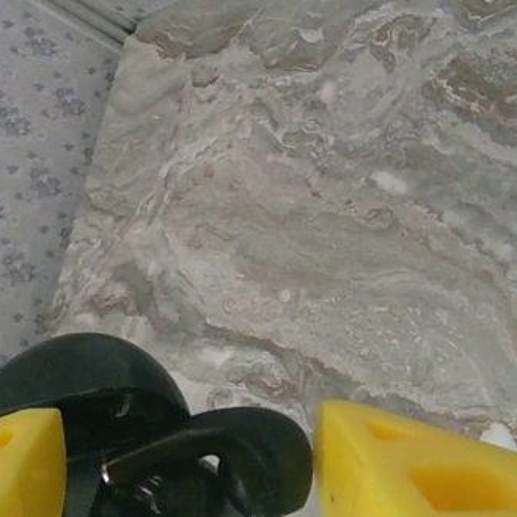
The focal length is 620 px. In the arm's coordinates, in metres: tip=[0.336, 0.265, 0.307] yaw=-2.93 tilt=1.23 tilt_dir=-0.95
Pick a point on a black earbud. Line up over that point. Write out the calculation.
Black earbud: at (263, 451)
Going straight down, the gripper lands at: (240, 444)
Offset right in the picture ≈ 0.001 m
Offset up in the picture ≈ -0.001 m
Picture right, in the arm's axes = (cos(yaw), sin(yaw)) = (cos(-2.93), sin(-2.93)) = (-0.978, -0.210)
Picture up, in the arm's axes = (-sin(yaw), cos(yaw)) = (0.210, -0.978)
Move = offset right · picture right + offset up · picture up = 0.001 · (-0.978, -0.210) + (-0.001) · (0.210, -0.978) = (-0.001, 0.001) m
Target = tip + move = (0.336, 0.265) + (-0.001, 0.001) = (0.335, 0.266) m
Length of the move = √((-0.001)² + 0.001²) = 0.001 m
Lined up before moving (within 0.02 m)? 0.001 < 0.02, so yes
